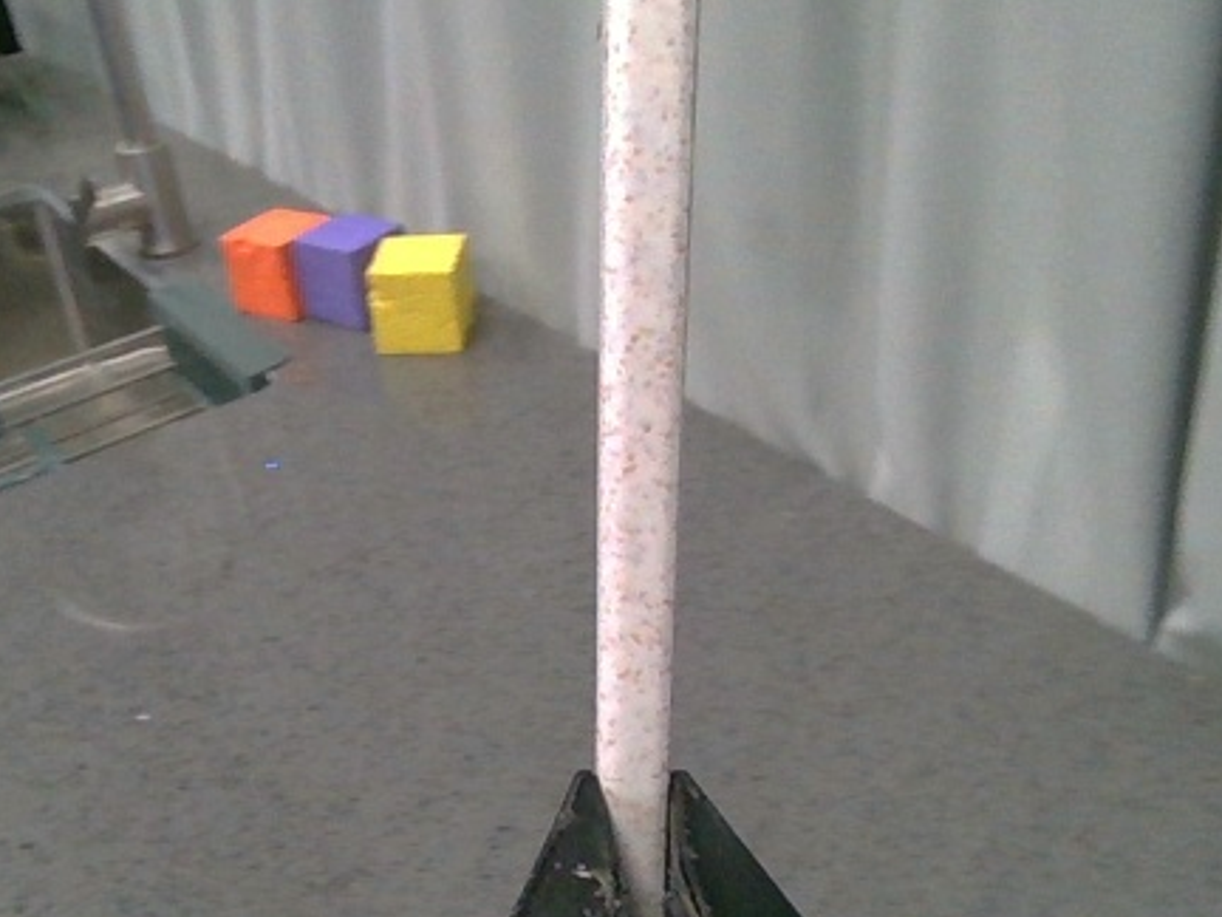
Ignore everything else; how wide is the yellow cube near x=417, y=278?
(A) 7.2 cm (B) 12.4 cm (C) 4.2 cm (D) 21.1 cm
Answer:
(A) 7.2 cm
What's the length of the vector from the purple cube near x=329, y=256 to the yellow cube near x=417, y=278?
(A) 21.8 cm (B) 8.9 cm (C) 13.9 cm
Answer:
(B) 8.9 cm
